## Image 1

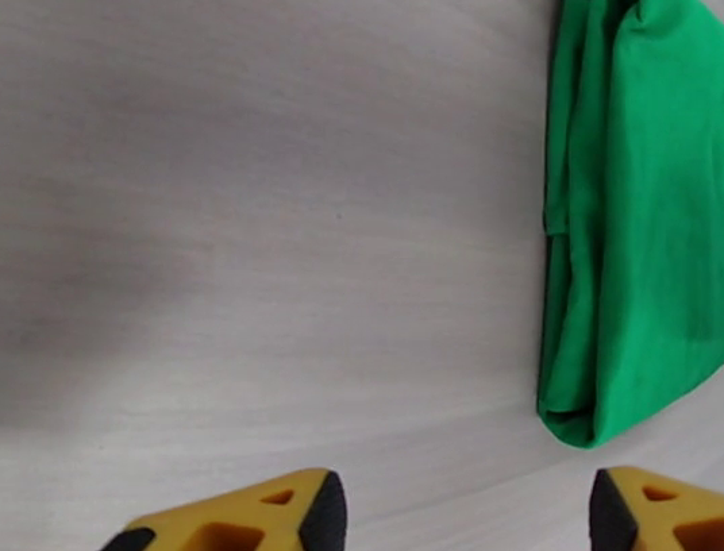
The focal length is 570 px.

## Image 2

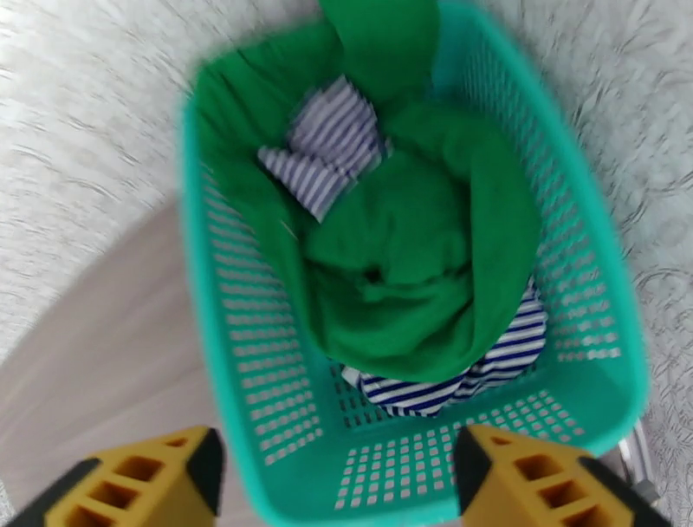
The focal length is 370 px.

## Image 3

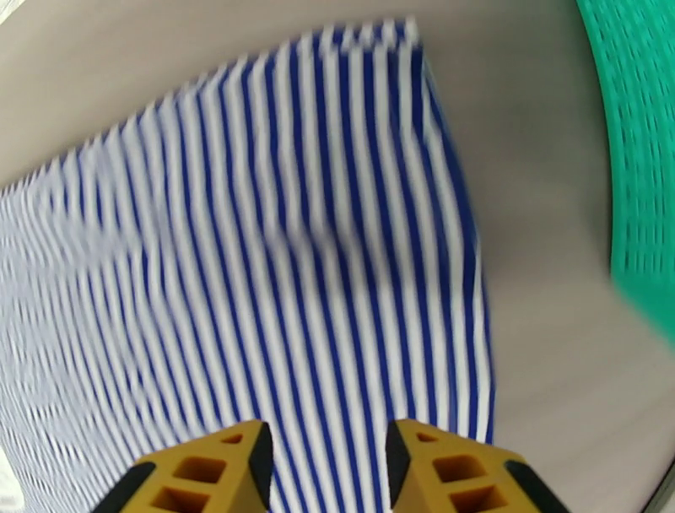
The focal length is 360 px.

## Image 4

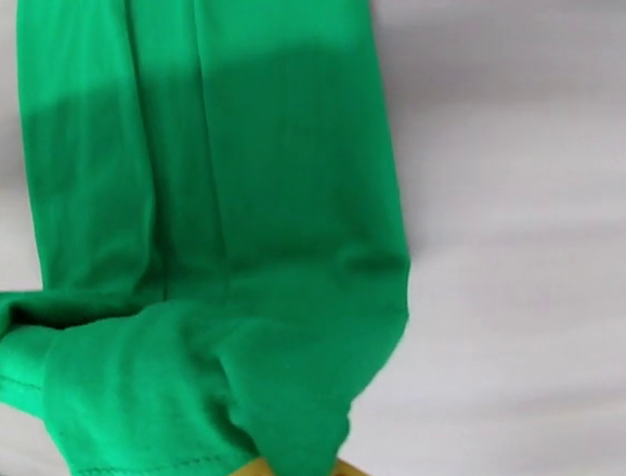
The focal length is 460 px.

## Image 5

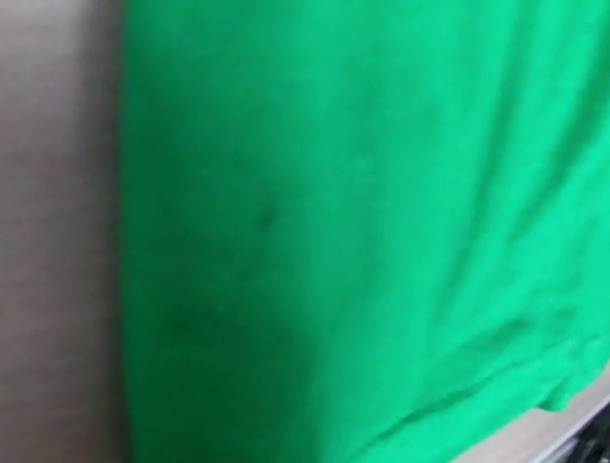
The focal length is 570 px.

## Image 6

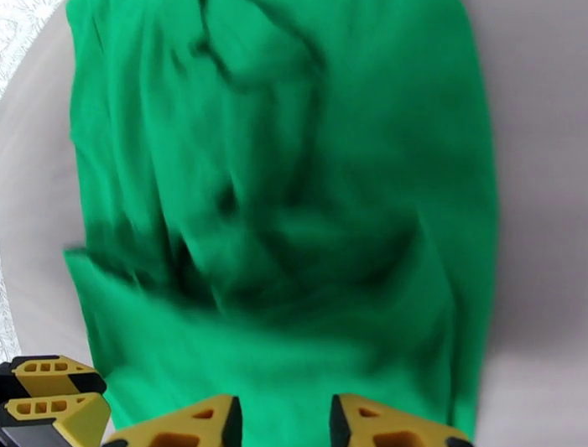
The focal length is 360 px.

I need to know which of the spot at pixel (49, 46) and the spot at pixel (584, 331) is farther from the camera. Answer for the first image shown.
The spot at pixel (584, 331) is the more distant one.
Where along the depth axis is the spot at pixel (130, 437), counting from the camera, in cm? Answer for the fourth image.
About 9.5 cm.
